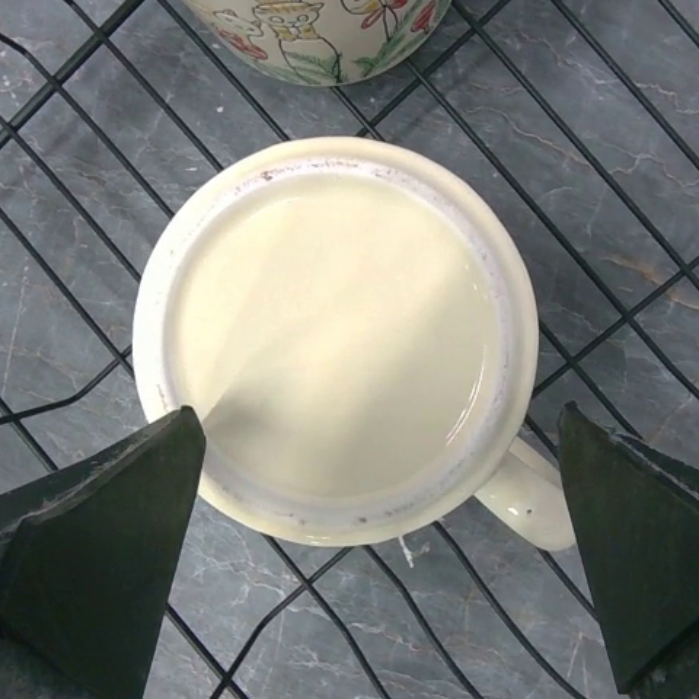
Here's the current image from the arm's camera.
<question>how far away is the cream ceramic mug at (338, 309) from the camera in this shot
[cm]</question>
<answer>Roughly 15.4 cm.</answer>
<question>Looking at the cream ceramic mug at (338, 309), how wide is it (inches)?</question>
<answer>Roughly 3.9 in.</answer>
